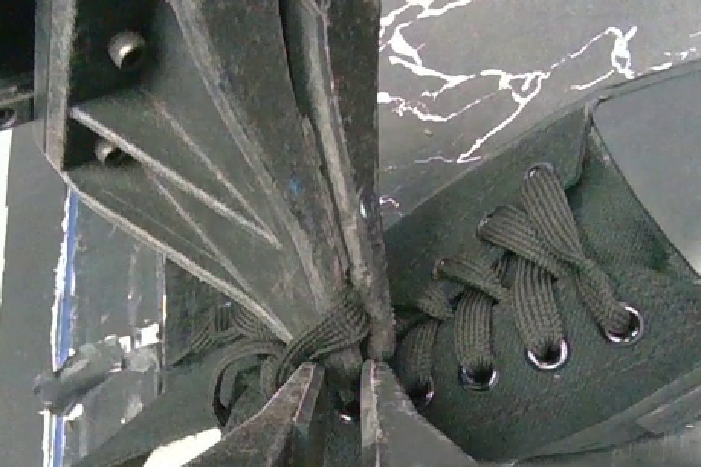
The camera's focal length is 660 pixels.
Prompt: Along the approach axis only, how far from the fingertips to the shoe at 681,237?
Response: ~1.9 cm

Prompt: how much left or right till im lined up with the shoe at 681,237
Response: 7.5 cm to the right

